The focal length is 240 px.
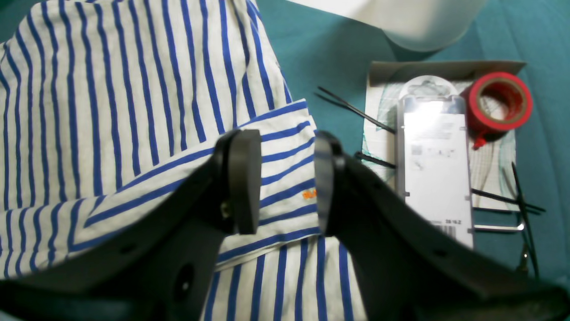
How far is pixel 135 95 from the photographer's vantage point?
229mm

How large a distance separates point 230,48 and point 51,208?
221 millimetres

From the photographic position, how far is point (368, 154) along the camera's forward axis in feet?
0.679

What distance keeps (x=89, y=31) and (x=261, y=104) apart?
0.658ft

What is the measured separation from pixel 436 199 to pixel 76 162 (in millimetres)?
310

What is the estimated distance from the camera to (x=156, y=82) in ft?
0.749

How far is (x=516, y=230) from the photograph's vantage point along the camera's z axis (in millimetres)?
187

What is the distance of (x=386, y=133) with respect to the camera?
20.8 cm

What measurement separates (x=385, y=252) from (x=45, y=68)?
0.348 metres

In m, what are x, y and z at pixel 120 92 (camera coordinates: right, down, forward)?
(-0.156, -0.066, 0.231)

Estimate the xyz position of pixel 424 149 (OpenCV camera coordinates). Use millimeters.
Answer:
(106, -9, 186)

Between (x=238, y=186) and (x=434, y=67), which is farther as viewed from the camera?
(x=434, y=67)

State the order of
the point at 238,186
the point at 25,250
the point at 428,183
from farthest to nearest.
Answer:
the point at 25,250 → the point at 428,183 → the point at 238,186

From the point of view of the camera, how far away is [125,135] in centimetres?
22.4

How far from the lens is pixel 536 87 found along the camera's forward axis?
20.5cm

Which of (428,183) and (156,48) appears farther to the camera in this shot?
(156,48)

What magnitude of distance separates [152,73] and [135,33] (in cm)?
4.9

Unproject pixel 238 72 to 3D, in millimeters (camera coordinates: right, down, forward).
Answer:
(-42, -80, 218)

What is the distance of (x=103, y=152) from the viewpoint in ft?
0.735

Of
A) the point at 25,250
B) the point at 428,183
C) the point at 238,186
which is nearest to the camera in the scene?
the point at 238,186

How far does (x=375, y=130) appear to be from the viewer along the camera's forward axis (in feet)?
0.686

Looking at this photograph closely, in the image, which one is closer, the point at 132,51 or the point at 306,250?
the point at 306,250

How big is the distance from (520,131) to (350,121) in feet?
0.458
